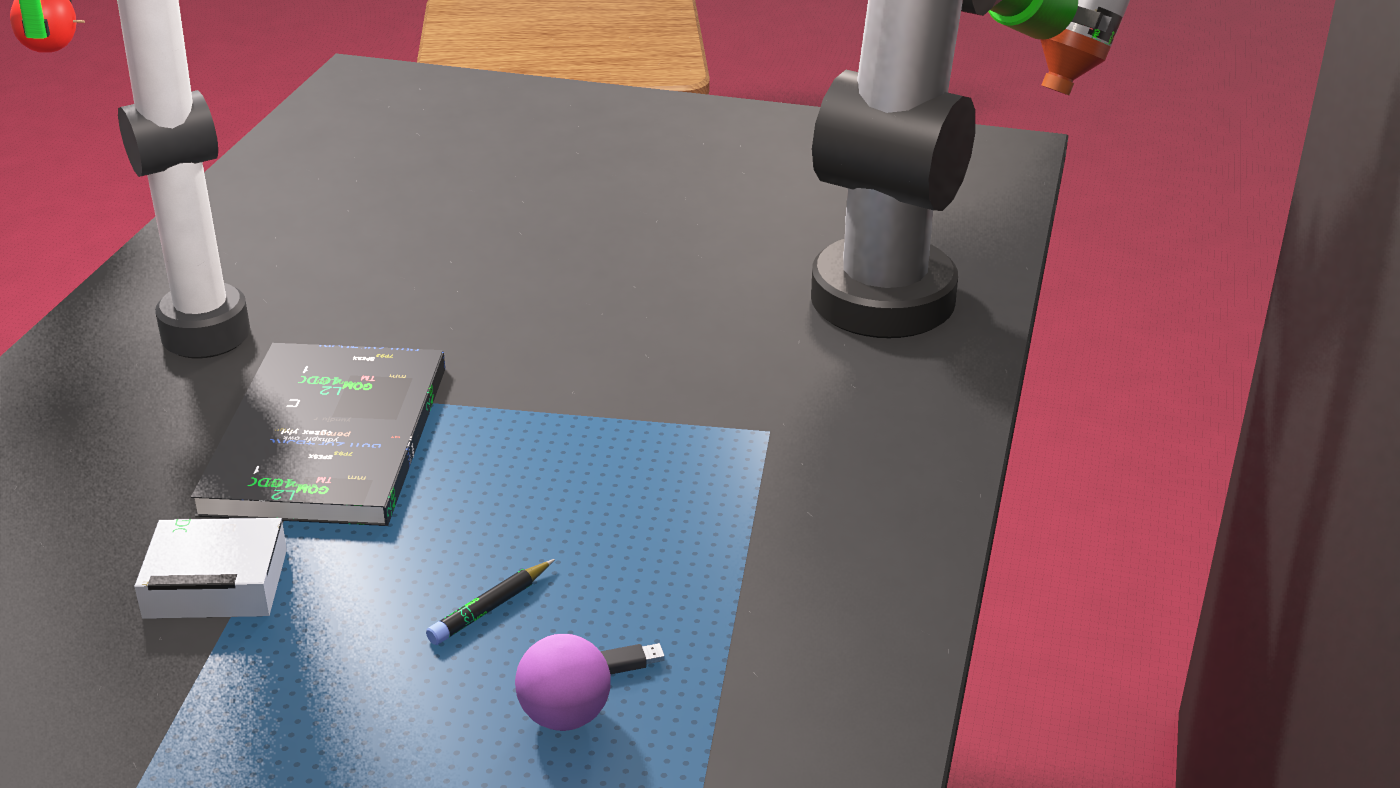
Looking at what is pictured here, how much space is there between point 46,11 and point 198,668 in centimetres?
77.3

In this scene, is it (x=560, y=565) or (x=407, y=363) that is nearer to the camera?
(x=560, y=565)

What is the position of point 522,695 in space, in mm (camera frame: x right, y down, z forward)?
(-104, 176, 1000)

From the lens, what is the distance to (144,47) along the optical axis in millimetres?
1216

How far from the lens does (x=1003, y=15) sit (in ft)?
5.297

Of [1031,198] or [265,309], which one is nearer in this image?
[265,309]

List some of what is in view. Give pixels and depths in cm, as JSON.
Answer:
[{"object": "ball", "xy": [562, 682], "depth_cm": 98.8}, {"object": "plug", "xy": [632, 657], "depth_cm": 106.2}]

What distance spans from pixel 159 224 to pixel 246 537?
1.030 feet

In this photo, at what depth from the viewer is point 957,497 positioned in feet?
3.981

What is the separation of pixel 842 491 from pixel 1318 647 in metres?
0.337

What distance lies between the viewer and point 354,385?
1298 mm

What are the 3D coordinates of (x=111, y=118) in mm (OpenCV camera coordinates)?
(-1203, -563, 3493)

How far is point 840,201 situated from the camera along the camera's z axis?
5.203 ft

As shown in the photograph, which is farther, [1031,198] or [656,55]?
[656,55]

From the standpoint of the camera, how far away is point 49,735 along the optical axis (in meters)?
1.019

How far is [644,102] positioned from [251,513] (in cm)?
73.8

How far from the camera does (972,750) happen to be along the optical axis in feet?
6.687

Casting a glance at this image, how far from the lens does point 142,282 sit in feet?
4.790
